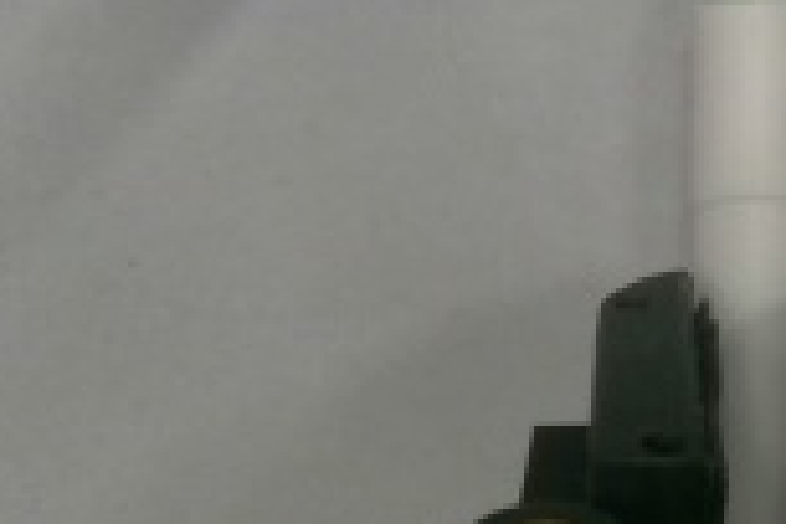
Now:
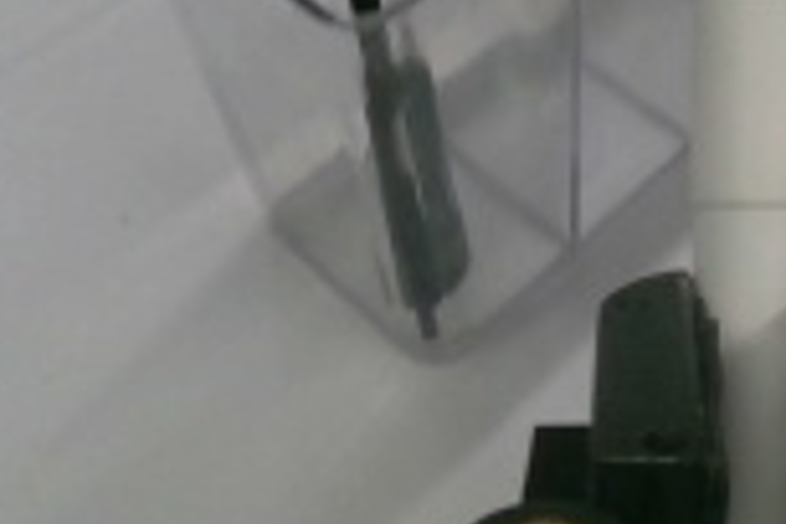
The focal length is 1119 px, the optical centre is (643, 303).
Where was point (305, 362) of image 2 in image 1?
out of view
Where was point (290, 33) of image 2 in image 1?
out of view
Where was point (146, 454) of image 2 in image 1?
out of view
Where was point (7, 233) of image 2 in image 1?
out of view
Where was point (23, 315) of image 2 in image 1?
out of view
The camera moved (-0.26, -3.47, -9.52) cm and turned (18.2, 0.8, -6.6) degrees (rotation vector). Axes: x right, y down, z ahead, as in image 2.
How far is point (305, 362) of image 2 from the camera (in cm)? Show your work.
Same point in image 1: out of view, so can't triangulate
Estimated depth ≈ 23.5 cm
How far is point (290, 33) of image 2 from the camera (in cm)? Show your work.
Same point in image 1: out of view, so can't triangulate
Estimated depth ≈ 16.0 cm
